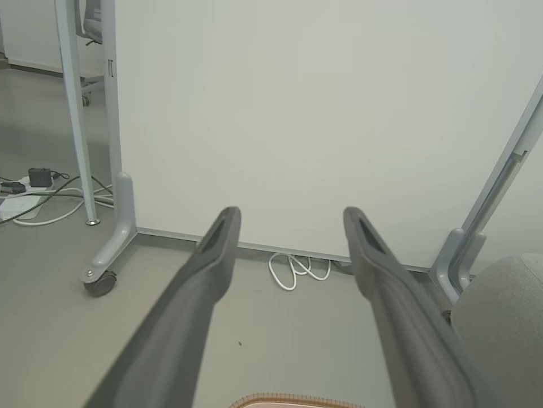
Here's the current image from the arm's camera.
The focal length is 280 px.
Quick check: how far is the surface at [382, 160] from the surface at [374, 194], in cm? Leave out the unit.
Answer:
9.9
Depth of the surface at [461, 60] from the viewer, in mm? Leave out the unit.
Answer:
561
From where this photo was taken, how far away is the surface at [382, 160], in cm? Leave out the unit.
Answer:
68.6
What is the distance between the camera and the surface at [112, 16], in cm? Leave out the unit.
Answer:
57.9
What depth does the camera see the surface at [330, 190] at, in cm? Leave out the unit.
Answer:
73.8
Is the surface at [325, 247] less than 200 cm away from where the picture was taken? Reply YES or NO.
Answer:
YES
